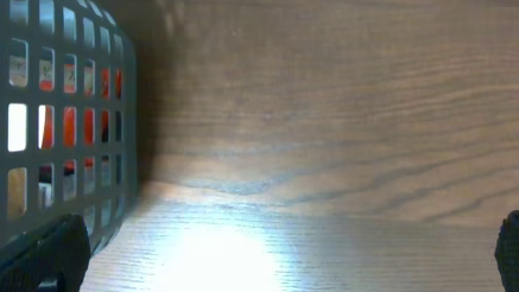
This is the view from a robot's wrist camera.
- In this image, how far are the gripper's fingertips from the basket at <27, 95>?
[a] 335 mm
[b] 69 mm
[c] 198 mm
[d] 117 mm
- [c]
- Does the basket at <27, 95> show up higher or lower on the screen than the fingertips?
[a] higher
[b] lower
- [a]
